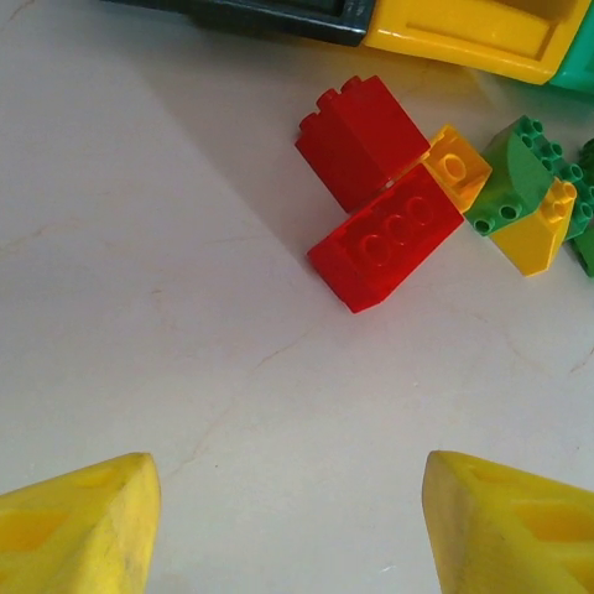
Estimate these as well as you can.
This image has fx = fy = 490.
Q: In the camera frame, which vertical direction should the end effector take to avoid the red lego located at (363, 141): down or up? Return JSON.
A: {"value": "down"}
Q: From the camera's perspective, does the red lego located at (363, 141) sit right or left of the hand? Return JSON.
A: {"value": "right"}
